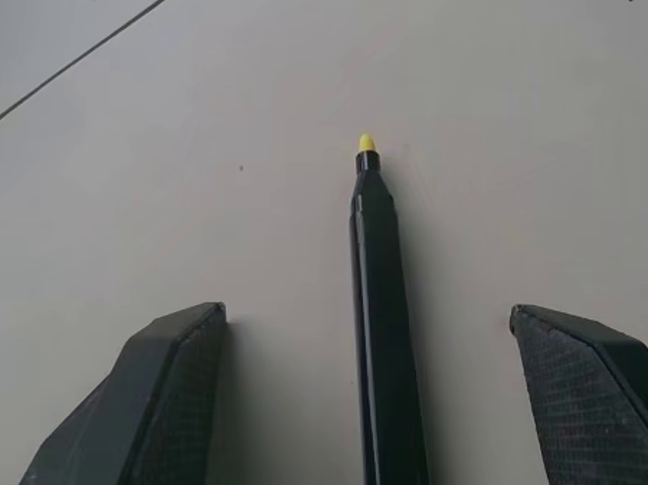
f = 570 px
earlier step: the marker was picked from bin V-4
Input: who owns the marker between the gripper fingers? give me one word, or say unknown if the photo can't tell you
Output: unknown
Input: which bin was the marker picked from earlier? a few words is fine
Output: bin V-4
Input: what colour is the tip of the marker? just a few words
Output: bright yellow
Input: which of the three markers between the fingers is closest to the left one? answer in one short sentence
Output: there's only one marker between the fingers, not three.
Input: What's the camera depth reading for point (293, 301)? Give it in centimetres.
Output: Around 10.7 centimeters
